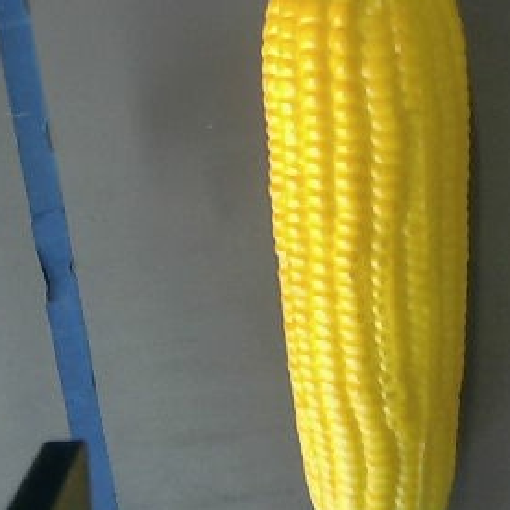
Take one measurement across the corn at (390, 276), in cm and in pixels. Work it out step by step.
Actual size ≈ 4.7 cm
Edge pixels: (279, 276), (466, 276)
Size in the image = 466 − 279 = 187 px
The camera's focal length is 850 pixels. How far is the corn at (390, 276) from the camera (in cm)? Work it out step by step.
Depth = focal length × actual size ÷ size in the image = 850 × 4.7 ÷ 187 = 21.4 cm
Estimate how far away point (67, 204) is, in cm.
24.6
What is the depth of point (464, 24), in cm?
23.7
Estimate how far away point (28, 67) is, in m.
0.238
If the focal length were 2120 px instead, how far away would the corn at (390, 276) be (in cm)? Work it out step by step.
Depth = focal length × actual size ÷ size in the image = 2120 × 4.7 ÷ 187 = 53.3 cm
